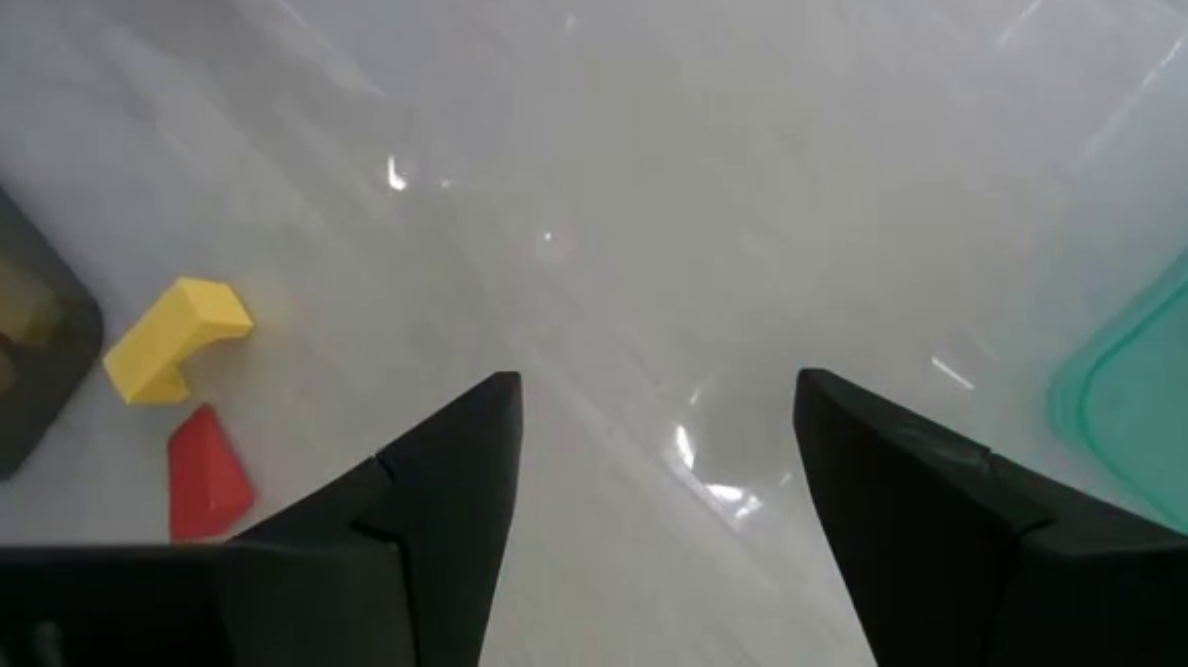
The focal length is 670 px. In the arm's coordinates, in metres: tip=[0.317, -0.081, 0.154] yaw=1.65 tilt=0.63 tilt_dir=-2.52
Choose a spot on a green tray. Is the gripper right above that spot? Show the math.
Green tray: pixel (1170, 390)
Spot straight below the gripper: (788, 404)
Gap right in the picture ~ 0.128 m
Gap up in the picture ~ 0.004 m
Picture right, in the arm's axes = (cos(yaw), sin(yaw)) = (cos(1.65), sin(1.65)) = (-0.079, 0.997)
Picture up, in the arm's axes = (-sin(yaw), cos(yaw)) = (-0.997, -0.079)
Move = gap right * picture right + gap up * picture up = 0.128 * (-0.079, 0.997) + 0.004 * (-0.997, -0.079) = (-0.014, 0.127) m
Goal = tip + move = (0.317, -0.081) + (-0.014, 0.127) = (0.303, 0.046) m
Distance to move = sqrt((-0.014)**2 + 0.127**2) = 0.128 m
Lined up (within 0.02 m)? 0.128 >= 0.02, so no
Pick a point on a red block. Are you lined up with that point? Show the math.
Red block: pixel (204, 473)
Spot straight below the gripper: (788, 404)
Gap right in the picture ~ -0.273 m
Gap up in the picture ~ -0.032 m
Picture right, in the arm's axes = (cos(yaw), sin(yaw)) = (cos(1.65), sin(1.65)) = (-0.079, 0.997)
Picture up, in the arm's axes = (-sin(yaw), cos(yaw)) = (-0.997, -0.079)
Move = gap right * picture right + gap up * picture up = -0.273 * (-0.079, 0.997) + (-0.032) * (-0.997, -0.079) = (0.053, -0.270) m
Goal = tip + move = (0.317, -0.081) + (0.053, -0.270) = (0.370, -0.351) m
Distance to move = sqrt(0.053**2 + (-0.270)**2) = 0.275 m
Lined up (within 0.02 m)? 0.275 >= 0.02, so no
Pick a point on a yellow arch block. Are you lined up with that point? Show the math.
Yellow arch block: pixel (175, 335)
Spot straight below the gripper: (788, 404)
Gap right in the picture ~ -0.278 m
Gap up in the picture ~ 0.033 m
Picture right, in the arm's axes = (cos(yaw), sin(yaw)) = (cos(1.65), sin(1.65)) = (-0.079, 0.997)
Picture up, in the arm's axes = (-sin(yaw), cos(yaw)) = (-0.997, -0.079)
Move = gap right * picture right + gap up * picture up = -0.278 * (-0.079, 0.997) + 0.033 * (-0.997, -0.079) = (-0.011, -0.280) m
Goal = tip + move = (0.317, -0.081) + (-0.011, -0.280) = (0.306, -0.361) m
Distance to move = sqrt((-0.011)**2 + (-0.280)**2) = 0.280 m
Lined up (within 0.02 m)? 0.280 >= 0.02, so no
